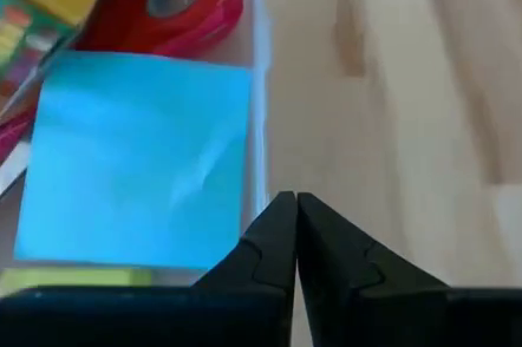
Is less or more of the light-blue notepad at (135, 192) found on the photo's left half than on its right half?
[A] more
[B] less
A
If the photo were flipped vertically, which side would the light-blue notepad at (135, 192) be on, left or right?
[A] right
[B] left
B
